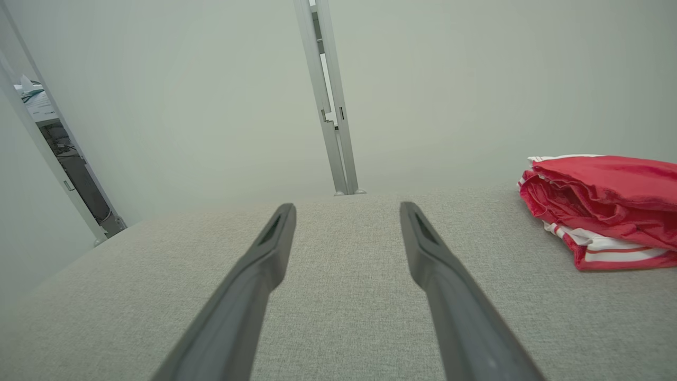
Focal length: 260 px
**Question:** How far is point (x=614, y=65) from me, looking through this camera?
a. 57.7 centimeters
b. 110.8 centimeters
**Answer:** a.

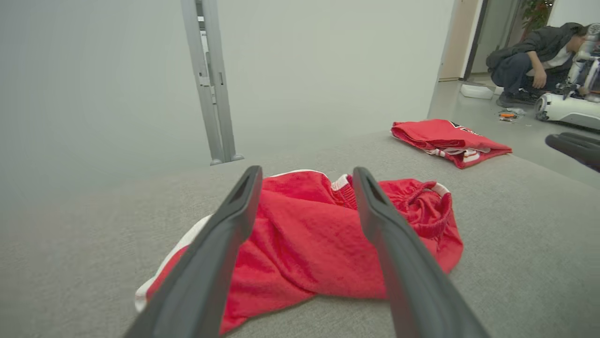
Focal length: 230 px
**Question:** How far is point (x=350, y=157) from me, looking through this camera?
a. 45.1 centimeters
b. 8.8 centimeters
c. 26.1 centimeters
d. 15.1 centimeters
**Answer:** a.

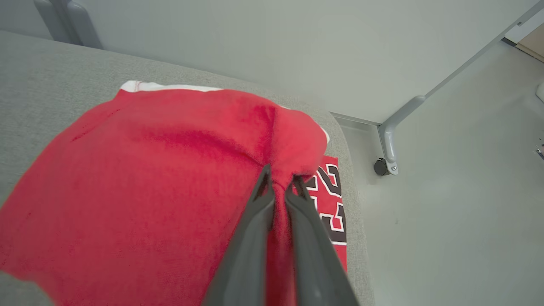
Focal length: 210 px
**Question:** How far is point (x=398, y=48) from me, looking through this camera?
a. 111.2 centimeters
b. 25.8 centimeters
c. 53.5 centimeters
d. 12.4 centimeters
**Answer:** c.

